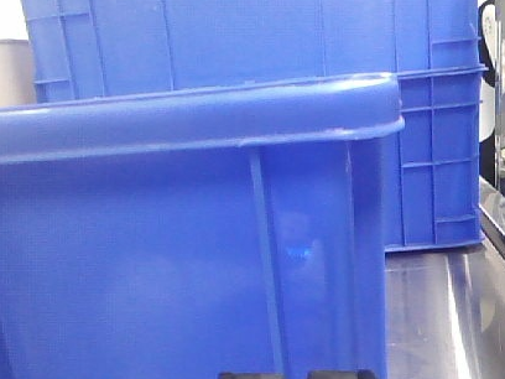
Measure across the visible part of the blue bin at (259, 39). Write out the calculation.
Actual span ≈ 40.3 cm
Edge pixels: (31, 39), (477, 39)
Apparent span = 477 − 31 = 446 px
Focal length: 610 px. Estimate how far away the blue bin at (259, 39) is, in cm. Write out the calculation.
Depth = focal length × actual span ÷ apparent span = 610 × 40.3 ÷ 446 = 55.1 cm
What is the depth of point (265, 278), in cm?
19.0
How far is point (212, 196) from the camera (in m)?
0.186
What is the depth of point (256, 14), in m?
0.546
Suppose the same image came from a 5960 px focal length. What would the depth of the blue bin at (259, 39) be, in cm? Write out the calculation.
Depth = focal length × actual span ÷ apparent span = 5960 × 40.3 ÷ 446 = 538.5 cm
